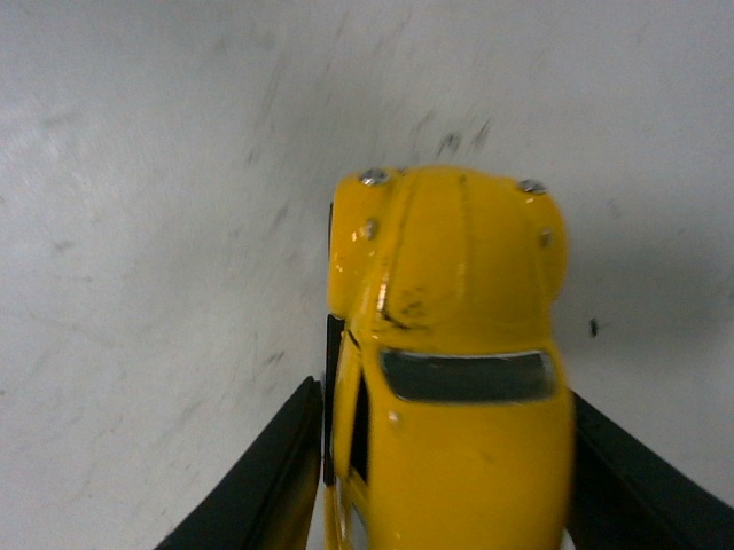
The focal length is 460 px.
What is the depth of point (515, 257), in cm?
7.7
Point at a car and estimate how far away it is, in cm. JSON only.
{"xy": [450, 400], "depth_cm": 7.0}
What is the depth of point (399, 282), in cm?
7.6
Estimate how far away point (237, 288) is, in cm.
9.9
